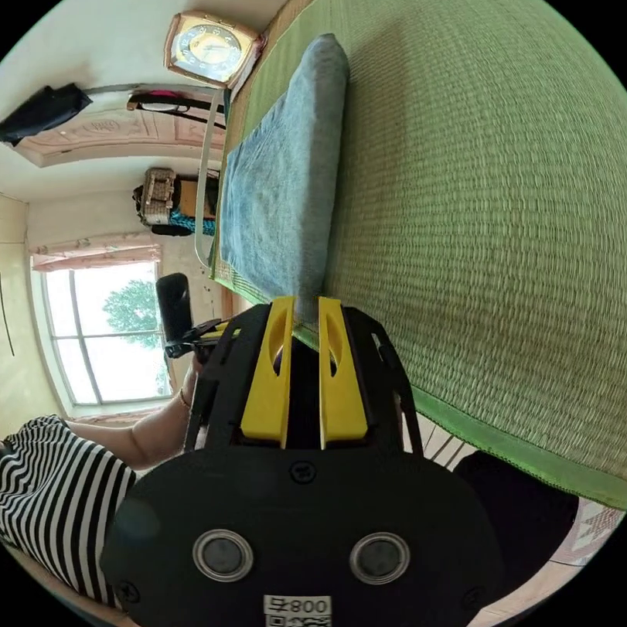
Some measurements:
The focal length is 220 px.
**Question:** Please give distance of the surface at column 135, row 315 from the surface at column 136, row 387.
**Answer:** approx. 3.4 feet

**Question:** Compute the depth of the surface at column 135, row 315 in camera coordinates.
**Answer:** approx. 6.6 feet

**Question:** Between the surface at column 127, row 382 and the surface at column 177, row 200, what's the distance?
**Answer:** approx. 7.9 feet

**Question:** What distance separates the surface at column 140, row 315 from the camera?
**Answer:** approx. 6.7 feet

